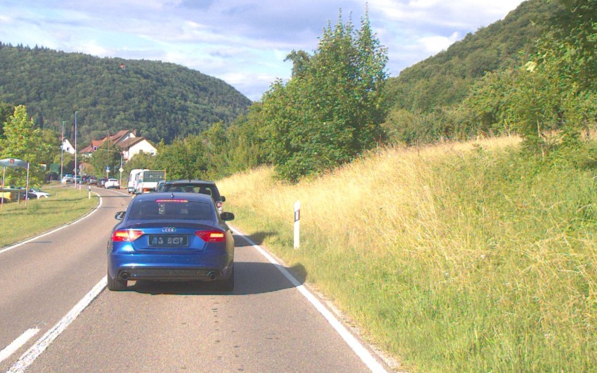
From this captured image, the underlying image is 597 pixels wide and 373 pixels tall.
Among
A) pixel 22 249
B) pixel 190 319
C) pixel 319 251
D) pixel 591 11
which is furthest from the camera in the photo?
pixel 22 249

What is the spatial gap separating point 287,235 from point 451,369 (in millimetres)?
14568

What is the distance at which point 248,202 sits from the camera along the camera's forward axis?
43542 millimetres

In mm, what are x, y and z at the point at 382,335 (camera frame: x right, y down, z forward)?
(853, 1446, 8560)

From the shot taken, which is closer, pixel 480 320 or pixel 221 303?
pixel 480 320

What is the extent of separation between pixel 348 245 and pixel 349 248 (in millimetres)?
330

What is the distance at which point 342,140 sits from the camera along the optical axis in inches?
1603

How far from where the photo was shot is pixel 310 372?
6.83 m

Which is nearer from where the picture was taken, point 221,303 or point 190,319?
point 190,319

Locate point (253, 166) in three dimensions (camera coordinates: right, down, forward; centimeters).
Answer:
(-380, -158, 6944)

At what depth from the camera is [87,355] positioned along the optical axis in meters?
7.31

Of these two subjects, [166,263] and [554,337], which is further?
[166,263]

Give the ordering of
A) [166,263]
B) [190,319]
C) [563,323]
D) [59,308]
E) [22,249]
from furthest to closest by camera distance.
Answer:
[22,249], [166,263], [59,308], [190,319], [563,323]

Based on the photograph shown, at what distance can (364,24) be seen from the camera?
4150 cm

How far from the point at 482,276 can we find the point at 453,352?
4397mm

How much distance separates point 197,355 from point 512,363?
2.73 m

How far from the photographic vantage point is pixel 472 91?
64.0 metres

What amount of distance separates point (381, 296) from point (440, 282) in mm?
827

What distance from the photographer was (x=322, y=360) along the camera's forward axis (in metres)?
7.33

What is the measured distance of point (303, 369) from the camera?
6.98 metres

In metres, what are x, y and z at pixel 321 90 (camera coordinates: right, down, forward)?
(1.10, -4.38, 39.62)

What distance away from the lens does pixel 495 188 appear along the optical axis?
1943 centimetres

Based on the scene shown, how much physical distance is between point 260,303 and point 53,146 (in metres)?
62.6
